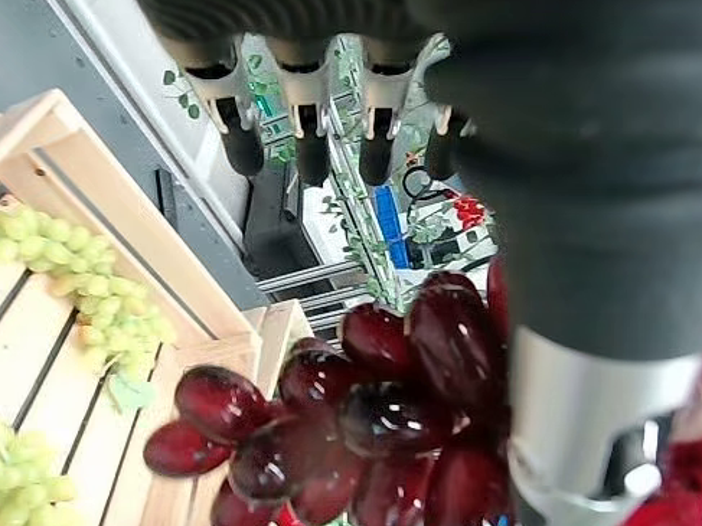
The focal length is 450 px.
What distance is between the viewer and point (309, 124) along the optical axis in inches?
6.85

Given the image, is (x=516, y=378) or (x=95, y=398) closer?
(x=516, y=378)

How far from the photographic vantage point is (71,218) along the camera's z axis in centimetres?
44.0

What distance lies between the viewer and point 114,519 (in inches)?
14.85

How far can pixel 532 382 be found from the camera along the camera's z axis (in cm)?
7.2

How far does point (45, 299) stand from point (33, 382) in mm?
79

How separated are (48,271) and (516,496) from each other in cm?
45.2

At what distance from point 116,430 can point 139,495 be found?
0.218 ft

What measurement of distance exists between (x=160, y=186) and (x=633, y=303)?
0.741m

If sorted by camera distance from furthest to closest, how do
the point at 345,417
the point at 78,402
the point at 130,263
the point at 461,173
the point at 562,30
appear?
the point at 130,263, the point at 78,402, the point at 345,417, the point at 461,173, the point at 562,30

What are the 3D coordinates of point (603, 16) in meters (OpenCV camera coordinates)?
(0.024, -0.023, 0.046)

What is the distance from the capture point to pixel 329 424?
0.129 m

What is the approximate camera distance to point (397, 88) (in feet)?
0.491

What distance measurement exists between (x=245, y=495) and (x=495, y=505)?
0.069 metres

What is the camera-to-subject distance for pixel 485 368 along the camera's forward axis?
0.374 ft

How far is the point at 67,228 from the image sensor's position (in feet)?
1.402

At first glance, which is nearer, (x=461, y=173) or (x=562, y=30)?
(x=562, y=30)

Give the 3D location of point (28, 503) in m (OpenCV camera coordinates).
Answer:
(-0.222, 0.165, 0.294)

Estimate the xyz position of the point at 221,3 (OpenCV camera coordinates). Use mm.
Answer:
(-21, -41, 78)

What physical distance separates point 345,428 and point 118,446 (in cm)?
38.8

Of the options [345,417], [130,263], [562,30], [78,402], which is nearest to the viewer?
[562,30]

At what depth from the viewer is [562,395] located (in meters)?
0.068
